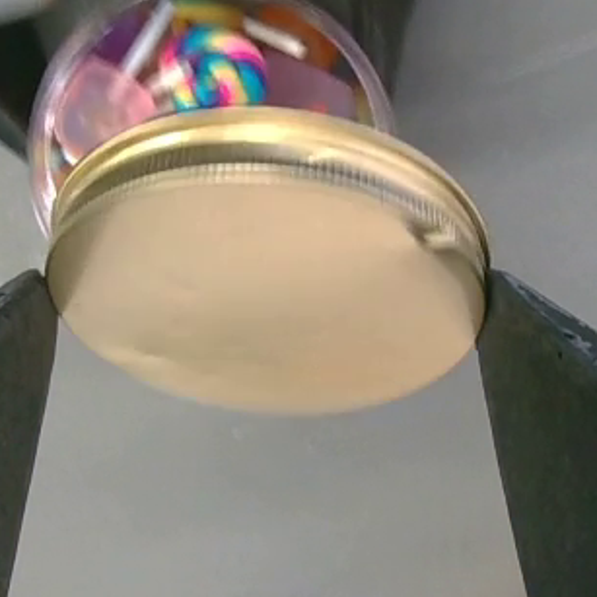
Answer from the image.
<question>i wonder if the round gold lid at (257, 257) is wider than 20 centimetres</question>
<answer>No.</answer>
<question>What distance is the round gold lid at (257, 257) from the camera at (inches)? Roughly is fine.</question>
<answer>5 inches.</answer>
